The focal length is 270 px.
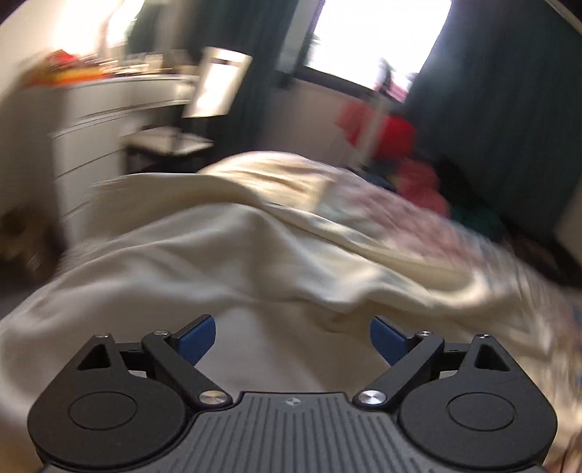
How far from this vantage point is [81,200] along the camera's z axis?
2.781ft

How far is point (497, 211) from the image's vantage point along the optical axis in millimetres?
1481

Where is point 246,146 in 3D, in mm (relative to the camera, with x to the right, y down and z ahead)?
(-310, -725, 1710)

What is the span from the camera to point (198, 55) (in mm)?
1426

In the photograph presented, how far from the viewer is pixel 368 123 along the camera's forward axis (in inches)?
47.74

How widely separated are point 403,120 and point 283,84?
0.84 m

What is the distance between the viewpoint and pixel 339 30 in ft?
4.33

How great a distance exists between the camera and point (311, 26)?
52.84 inches

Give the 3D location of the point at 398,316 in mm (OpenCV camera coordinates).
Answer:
(132, 78, 319)

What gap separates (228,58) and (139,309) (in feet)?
4.19

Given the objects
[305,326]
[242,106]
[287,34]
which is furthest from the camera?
[242,106]

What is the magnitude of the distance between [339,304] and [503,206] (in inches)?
74.22

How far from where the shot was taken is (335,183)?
586mm

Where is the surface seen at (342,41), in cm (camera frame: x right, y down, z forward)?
(32.3, -139.9, 136.6)

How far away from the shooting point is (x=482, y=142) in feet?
4.31

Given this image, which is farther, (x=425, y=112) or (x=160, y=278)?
(x=425, y=112)

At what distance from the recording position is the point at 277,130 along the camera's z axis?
5.554 ft

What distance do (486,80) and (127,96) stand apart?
1.95m

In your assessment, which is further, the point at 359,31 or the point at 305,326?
the point at 359,31

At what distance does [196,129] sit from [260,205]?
165.9cm

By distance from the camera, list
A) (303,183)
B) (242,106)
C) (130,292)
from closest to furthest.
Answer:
(130,292) < (303,183) < (242,106)

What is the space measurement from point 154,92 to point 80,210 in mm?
625

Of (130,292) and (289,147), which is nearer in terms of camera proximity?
(130,292)
